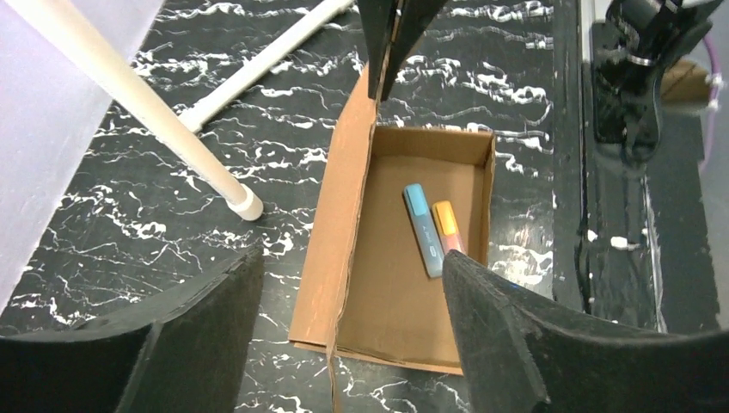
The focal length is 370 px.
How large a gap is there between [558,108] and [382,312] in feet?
1.158

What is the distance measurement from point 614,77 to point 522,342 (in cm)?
52.0

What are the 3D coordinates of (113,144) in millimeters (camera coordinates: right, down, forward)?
(-397, -107, 596)

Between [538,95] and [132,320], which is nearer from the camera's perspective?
[132,320]

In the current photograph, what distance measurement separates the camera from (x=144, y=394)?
65mm

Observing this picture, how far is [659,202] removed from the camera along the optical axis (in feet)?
1.381

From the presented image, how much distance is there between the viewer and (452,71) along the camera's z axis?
1.776 ft

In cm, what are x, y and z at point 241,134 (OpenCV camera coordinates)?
(-17.5, -11.4, 56.0)

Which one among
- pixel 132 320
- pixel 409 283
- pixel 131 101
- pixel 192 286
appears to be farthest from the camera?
pixel 409 283

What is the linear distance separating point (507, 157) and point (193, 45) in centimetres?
56.4

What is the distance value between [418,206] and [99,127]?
1.803 feet

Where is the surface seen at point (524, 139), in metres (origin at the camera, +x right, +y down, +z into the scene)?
(0.217, -0.091, 0.481)

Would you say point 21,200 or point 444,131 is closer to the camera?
point 444,131

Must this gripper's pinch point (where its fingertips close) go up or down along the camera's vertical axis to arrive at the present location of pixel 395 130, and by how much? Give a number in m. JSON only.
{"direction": "up", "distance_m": 0.114}

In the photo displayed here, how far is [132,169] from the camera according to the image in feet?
1.866

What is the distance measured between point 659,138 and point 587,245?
167mm

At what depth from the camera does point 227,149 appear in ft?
1.816

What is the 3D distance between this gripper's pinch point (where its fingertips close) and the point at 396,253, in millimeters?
306

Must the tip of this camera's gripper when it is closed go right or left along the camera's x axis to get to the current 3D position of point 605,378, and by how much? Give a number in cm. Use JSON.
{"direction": "right", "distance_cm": 3.7}

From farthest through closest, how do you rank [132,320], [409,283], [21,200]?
[21,200], [409,283], [132,320]

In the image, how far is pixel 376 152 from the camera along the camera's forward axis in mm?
502

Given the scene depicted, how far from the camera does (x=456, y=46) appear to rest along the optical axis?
55.8cm

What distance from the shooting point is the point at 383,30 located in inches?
7.83

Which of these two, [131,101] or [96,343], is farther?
[131,101]

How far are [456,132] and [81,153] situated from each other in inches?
23.19

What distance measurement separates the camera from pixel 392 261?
0.447 m

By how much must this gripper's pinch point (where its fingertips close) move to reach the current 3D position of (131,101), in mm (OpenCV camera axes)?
(-167, -100, 127)
